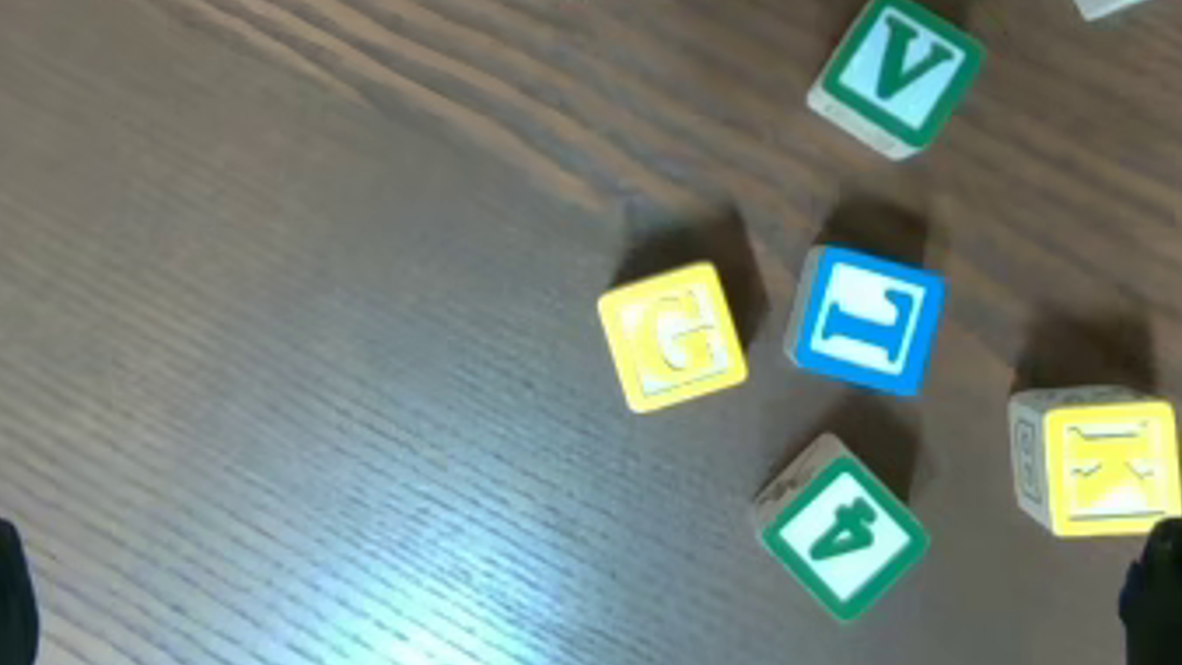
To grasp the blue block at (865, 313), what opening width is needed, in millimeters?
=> 32
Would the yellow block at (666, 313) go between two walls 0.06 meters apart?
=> yes
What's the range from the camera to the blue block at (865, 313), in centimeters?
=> 27.1
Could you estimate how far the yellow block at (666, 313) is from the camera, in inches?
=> 10.9
